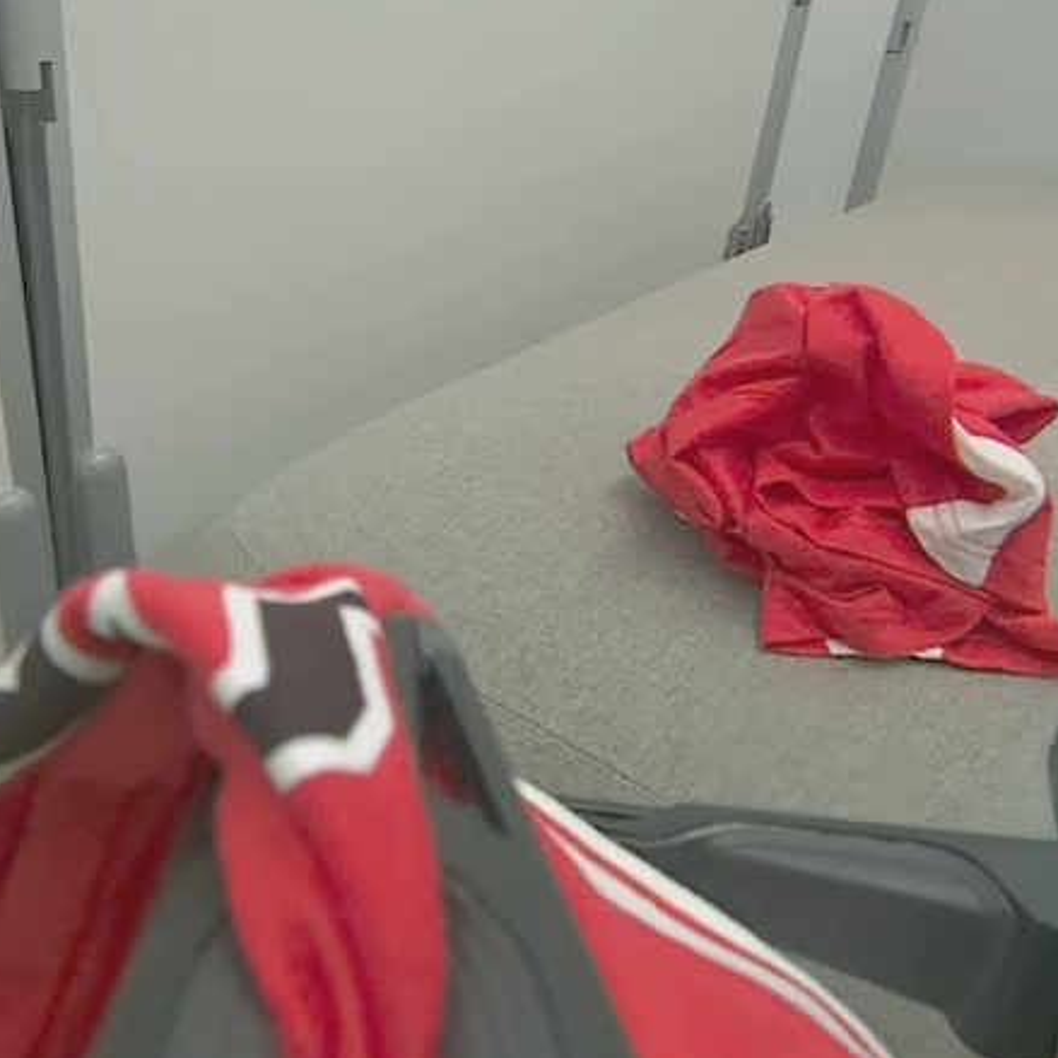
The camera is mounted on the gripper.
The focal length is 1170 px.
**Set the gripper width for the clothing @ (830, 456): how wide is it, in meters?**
0.169 m

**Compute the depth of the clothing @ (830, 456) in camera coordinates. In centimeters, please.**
47.7 cm

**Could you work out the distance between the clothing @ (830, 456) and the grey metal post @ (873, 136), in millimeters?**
1154 mm

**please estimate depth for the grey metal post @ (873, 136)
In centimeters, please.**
143.3 cm

